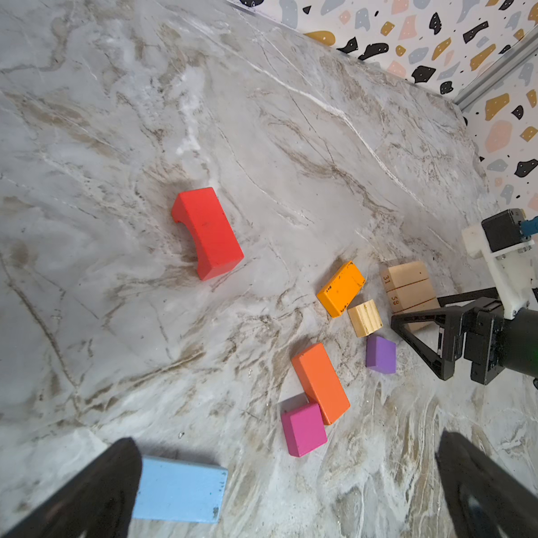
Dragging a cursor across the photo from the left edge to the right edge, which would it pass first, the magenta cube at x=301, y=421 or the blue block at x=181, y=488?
The blue block.

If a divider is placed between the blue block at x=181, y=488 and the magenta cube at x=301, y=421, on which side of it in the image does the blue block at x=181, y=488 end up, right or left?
Left.

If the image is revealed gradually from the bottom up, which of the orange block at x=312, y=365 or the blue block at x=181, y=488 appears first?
The blue block.

